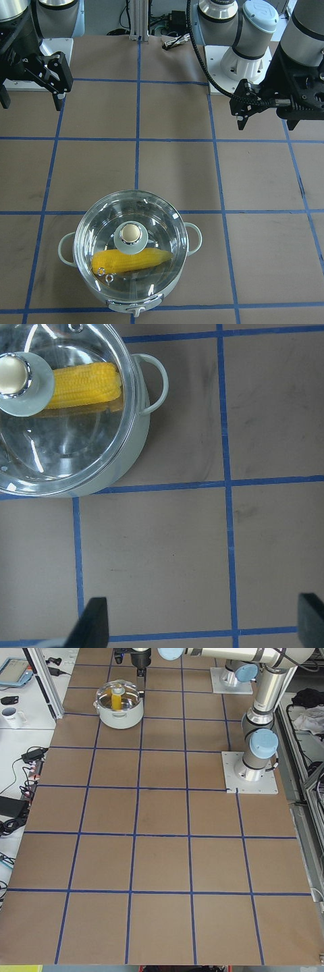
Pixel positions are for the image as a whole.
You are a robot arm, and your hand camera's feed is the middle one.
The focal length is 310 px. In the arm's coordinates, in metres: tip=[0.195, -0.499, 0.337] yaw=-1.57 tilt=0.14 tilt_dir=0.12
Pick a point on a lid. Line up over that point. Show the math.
Lid: pixel (61, 453)
Spot straight below the gripper: (189, 532)
Offset right in the picture ≈ -0.182 m
Offset up in the picture ≈ 0.120 m
Picture right, in the arm's axes = (cos(yaw), sin(yaw)) = (cos(-1.57), sin(-1.57)) = (0.001, -1.000)
Picture up, in the arm's axes = (-sin(yaw), cos(yaw)) = (1.000, 0.001)
Move = offset right × picture right + offset up × picture up = -0.182 × (0.001, -1.000) + 0.120 × (1.000, 0.001) = (0.120, 0.182) m
Target = tip + move = (0.195, -0.499) + (0.120, 0.182) = (0.315, -0.317) m
Distance to move = √(0.120² + 0.182²) = 0.218 m
Lined up before the move (within 0.02 m)? 0.218 ≥ 0.02, so no
